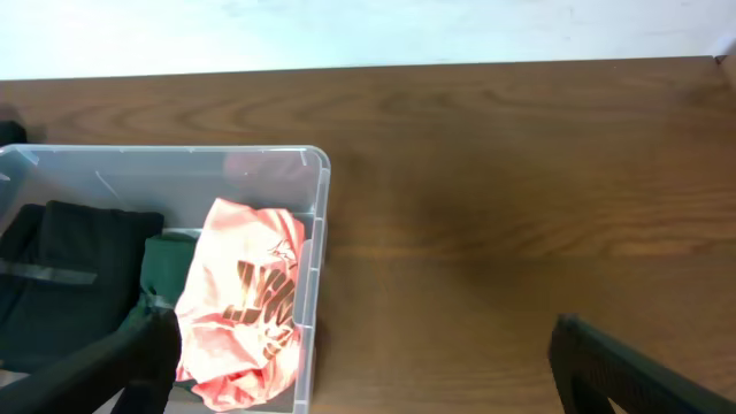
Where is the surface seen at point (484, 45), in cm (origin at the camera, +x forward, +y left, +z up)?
(60.9, -19.7, 26.3)

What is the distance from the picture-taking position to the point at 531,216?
492 mm

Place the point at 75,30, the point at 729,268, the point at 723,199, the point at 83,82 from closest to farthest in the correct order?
the point at 729,268 → the point at 723,199 → the point at 75,30 → the point at 83,82

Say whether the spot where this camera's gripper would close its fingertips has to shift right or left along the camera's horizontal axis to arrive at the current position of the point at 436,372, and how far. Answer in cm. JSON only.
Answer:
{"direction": "right", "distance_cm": 7.9}

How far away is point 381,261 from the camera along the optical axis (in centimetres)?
47.5

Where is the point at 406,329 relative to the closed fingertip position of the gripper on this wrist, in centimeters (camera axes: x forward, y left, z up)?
(33.9, -4.9, -11.0)

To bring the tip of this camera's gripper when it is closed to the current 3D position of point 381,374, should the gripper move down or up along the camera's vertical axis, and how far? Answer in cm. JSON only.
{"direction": "down", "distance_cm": 15.3}

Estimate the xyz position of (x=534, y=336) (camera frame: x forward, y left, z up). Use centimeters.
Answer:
(42.2, -19.3, -14.9)

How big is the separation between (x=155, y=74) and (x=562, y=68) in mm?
707

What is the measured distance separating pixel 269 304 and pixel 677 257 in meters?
0.491

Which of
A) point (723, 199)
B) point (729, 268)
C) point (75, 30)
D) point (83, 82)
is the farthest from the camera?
point (83, 82)

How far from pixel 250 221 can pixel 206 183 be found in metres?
0.077

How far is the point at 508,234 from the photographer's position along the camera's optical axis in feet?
1.582

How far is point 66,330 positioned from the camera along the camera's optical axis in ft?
1.212

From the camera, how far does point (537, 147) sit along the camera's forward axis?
54.4 cm

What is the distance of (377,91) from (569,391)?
0.575m

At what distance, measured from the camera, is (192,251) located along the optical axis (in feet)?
1.411

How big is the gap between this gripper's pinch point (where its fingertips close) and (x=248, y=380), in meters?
0.321

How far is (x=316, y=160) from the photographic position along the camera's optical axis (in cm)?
41.0

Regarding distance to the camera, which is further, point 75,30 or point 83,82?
point 83,82

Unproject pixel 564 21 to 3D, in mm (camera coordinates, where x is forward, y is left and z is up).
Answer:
(570, -308, 284)

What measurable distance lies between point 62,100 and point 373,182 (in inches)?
22.48

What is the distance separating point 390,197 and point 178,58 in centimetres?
44.7

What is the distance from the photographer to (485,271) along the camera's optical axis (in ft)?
1.512

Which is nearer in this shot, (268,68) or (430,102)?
(430,102)

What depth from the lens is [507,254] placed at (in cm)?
47.0

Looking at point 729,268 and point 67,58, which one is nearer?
point 729,268
